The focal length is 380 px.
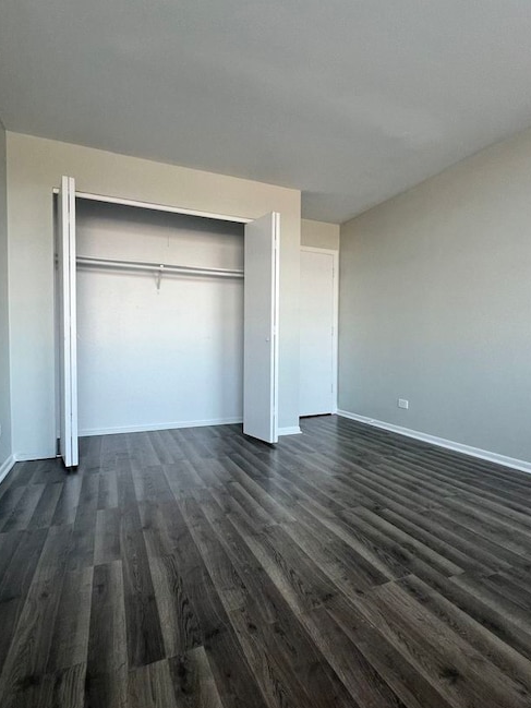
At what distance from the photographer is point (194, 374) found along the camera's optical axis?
15.8ft

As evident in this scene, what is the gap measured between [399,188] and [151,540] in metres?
4.34

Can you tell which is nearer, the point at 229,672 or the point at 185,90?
the point at 229,672

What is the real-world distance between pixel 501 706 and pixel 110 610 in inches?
54.9

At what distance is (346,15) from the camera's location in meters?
2.06

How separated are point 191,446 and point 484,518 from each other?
268 centimetres

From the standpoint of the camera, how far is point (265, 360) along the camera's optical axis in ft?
13.2

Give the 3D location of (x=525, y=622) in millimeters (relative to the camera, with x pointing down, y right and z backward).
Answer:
(1053, 1020, -1406)

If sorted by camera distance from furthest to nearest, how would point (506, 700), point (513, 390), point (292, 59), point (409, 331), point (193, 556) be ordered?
point (409, 331) > point (513, 390) > point (292, 59) > point (193, 556) > point (506, 700)

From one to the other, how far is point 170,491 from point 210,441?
139 cm

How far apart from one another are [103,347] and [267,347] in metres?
1.93

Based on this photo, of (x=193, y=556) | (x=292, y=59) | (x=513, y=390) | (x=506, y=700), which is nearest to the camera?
(x=506, y=700)

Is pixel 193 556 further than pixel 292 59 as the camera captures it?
No

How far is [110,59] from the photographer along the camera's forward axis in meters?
2.47

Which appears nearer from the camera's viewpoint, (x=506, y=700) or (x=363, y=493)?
(x=506, y=700)

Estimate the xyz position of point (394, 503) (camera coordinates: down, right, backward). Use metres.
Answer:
(1.02, 0.88, -2.50)

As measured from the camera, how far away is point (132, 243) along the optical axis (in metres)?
4.44

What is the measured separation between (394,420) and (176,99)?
391cm

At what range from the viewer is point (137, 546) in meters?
1.99

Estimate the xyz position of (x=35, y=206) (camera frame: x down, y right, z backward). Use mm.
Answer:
(-1306, -2040, -3469)

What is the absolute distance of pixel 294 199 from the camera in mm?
4512

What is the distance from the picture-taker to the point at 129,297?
4487mm

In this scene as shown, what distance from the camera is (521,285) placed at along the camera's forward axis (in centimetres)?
313
